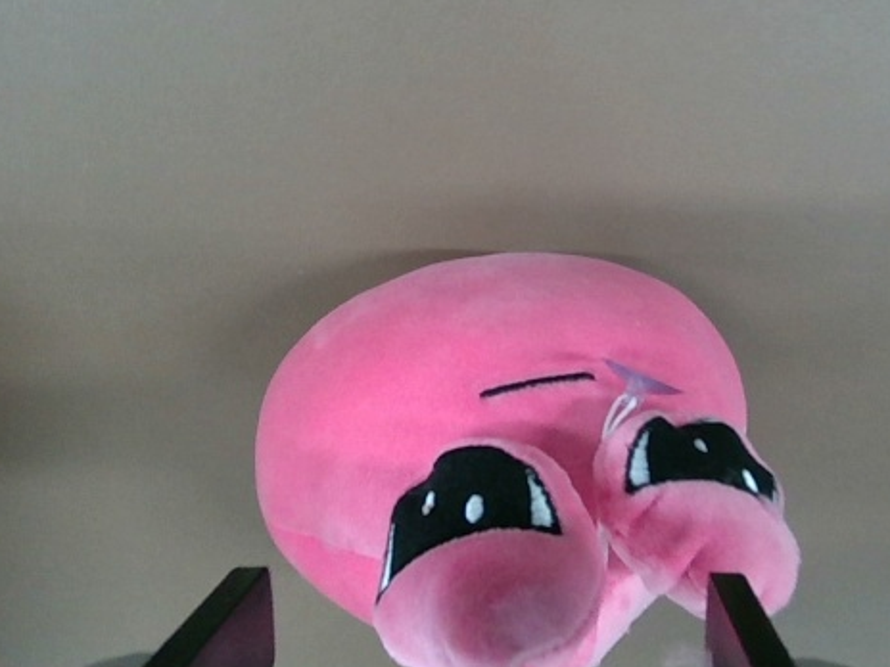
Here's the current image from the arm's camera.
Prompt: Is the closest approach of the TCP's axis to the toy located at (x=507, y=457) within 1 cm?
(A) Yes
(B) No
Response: B

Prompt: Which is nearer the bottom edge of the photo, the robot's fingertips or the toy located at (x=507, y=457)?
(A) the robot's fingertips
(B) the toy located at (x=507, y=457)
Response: A

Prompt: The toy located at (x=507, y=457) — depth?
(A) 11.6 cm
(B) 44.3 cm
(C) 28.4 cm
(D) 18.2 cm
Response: D

